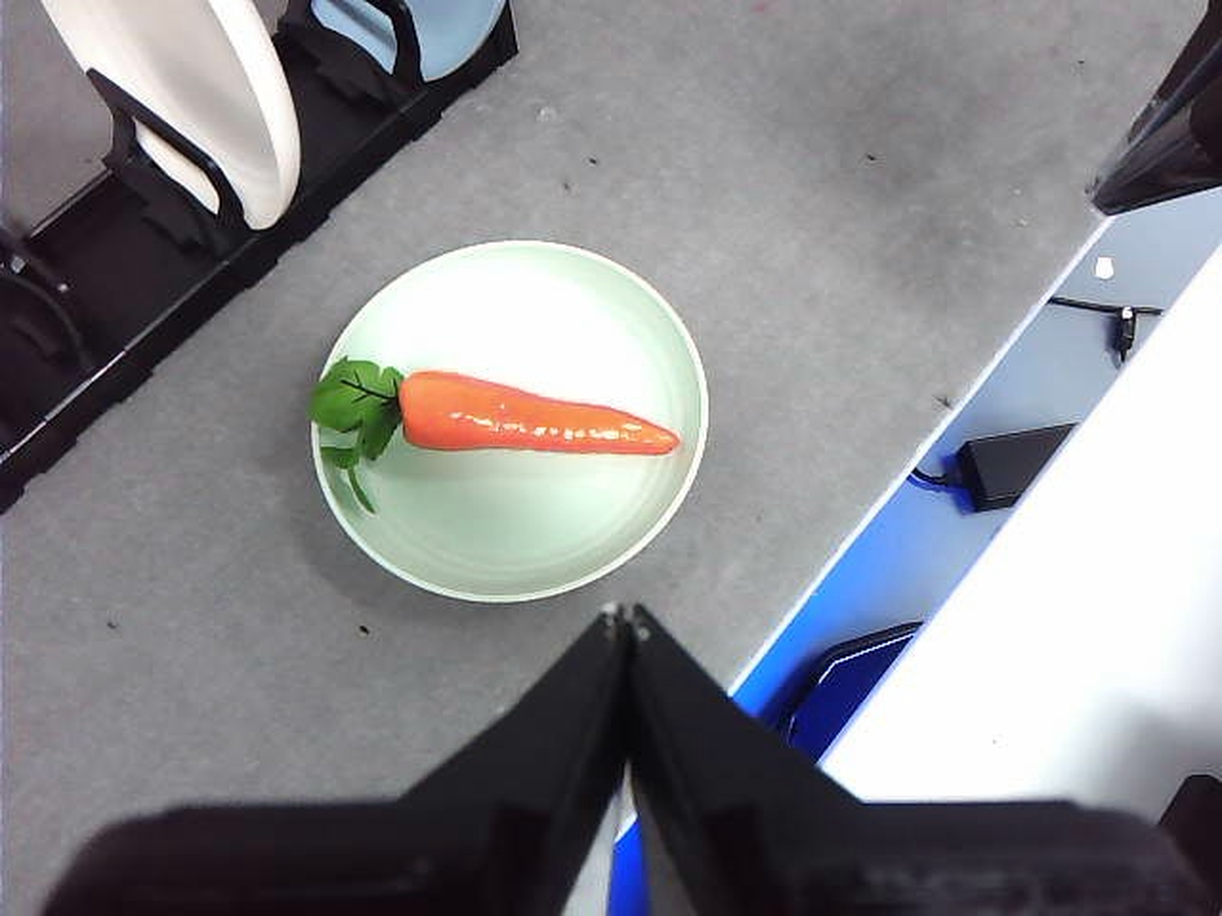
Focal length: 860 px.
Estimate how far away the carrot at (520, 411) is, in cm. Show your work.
Real span ≈ 11.7 cm
Edges: (401, 409), (632, 414)
Apparent span = sqrt((632 - 401)^2 + (414 - 409)^2) = 231 px
Distance from the camera = focal length * real span / apparent span = 860 * 11.7 / 231 = 43.6 cm
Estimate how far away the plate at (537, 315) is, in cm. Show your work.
Real span ≈ 19.8 cm
Edges: (509, 243), (509, 600)
Apparent span = 600 - 243 = 357 px
Distance from the camera = focal length * real span / apparent span = 860 * 19.8 / 357 = 47.7 cm
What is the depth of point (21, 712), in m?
0.420
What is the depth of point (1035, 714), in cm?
37.1
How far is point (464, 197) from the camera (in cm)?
52.6
